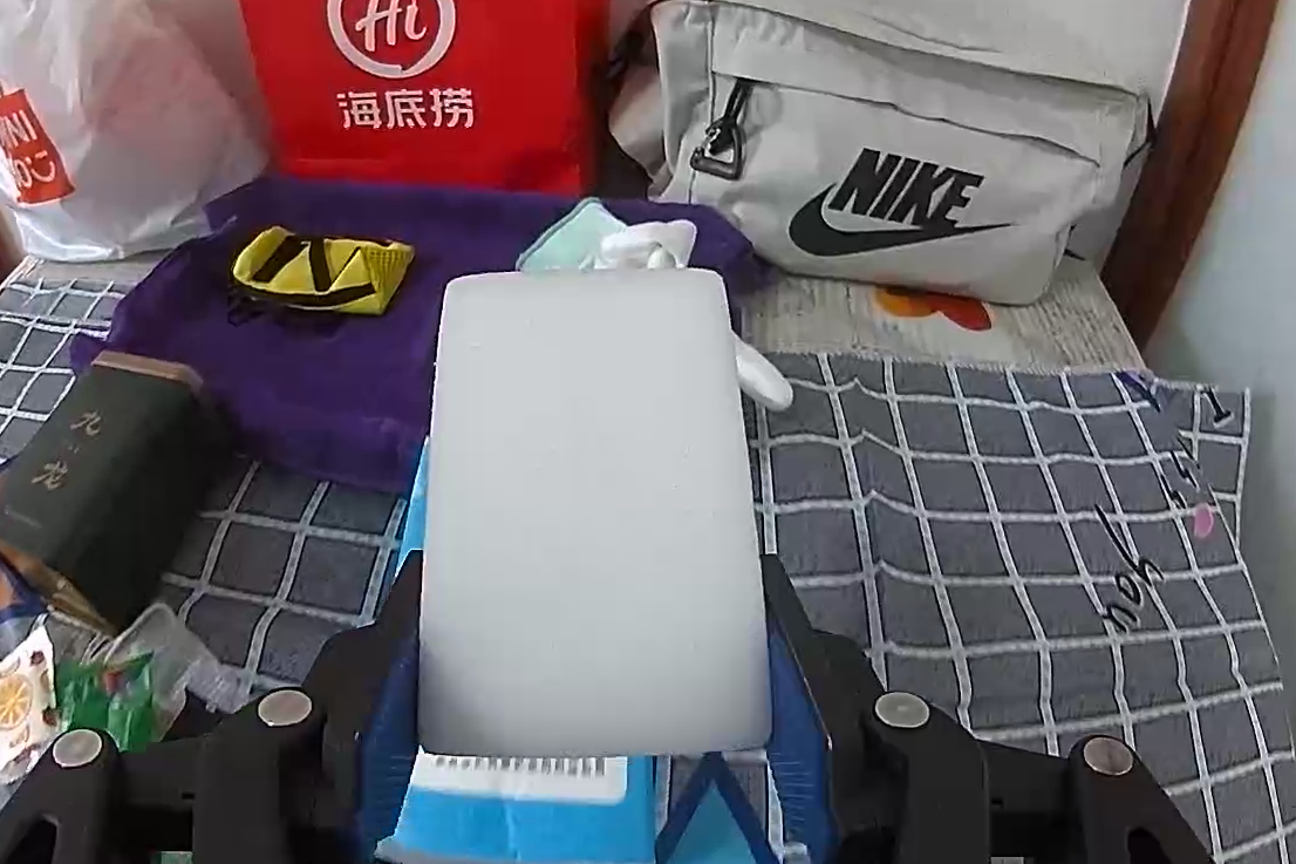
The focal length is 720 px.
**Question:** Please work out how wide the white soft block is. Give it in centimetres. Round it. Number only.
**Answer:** 5

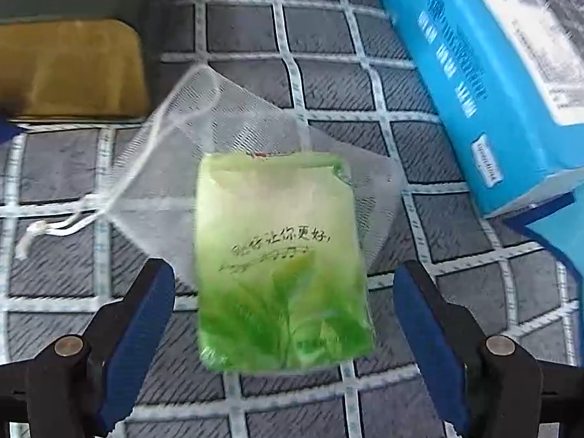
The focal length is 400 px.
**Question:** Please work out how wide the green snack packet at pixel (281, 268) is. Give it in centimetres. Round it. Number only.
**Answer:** 5

